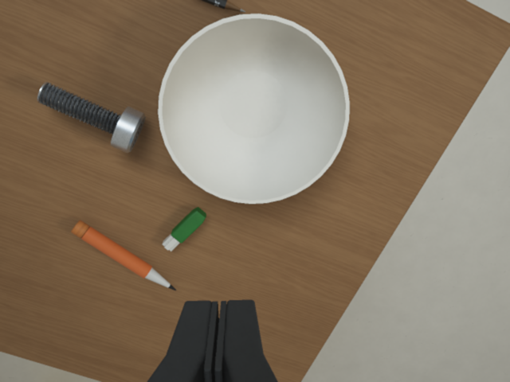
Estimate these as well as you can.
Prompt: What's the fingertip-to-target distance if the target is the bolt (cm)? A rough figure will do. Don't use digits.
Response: twenty-nine centimetres

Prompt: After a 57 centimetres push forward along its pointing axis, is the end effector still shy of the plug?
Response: nope

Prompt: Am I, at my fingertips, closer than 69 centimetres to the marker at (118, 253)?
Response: yep

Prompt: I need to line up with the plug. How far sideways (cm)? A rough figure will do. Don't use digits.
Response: five centimetres to the left

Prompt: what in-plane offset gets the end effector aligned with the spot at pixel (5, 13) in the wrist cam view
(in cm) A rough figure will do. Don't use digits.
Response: nineteen centimetres to the left; seven centimetres up

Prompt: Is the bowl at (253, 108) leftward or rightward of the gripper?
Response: right

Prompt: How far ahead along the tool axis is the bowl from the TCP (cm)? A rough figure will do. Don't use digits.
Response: twenty-nine centimetres

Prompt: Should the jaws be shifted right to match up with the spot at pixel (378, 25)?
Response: yep

